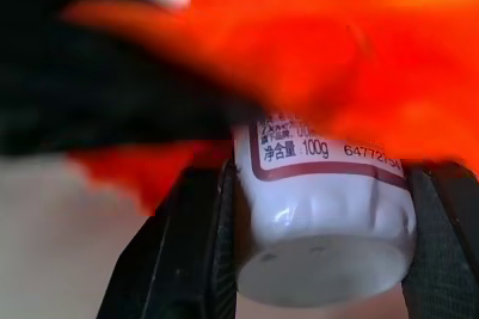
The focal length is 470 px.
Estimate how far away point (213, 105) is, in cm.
7.4
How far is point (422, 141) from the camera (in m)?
0.08
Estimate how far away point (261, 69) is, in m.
0.07
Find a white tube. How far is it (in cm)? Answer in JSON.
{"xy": [324, 218], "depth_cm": 6.9}
